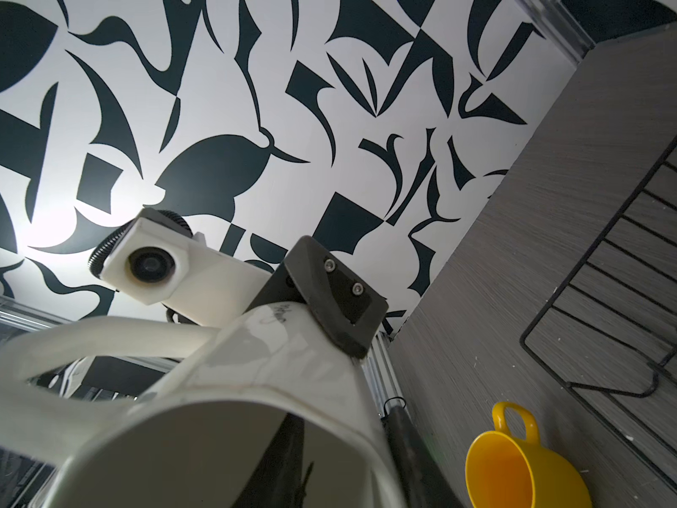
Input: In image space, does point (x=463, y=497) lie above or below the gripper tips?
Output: below
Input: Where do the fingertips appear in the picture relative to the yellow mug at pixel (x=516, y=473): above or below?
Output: above
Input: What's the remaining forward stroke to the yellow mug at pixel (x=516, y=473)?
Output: ~12 cm
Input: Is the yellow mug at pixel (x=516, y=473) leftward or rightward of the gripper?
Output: right
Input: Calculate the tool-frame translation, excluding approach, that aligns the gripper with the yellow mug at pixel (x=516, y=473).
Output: right 18 cm / down 26 cm
